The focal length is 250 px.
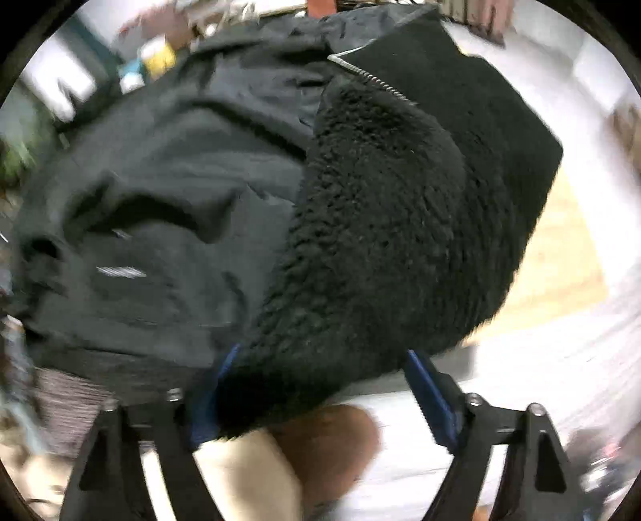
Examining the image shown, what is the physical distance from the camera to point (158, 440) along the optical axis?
47 mm

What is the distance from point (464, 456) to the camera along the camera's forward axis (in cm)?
4.5

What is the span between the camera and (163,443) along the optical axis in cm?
4.7
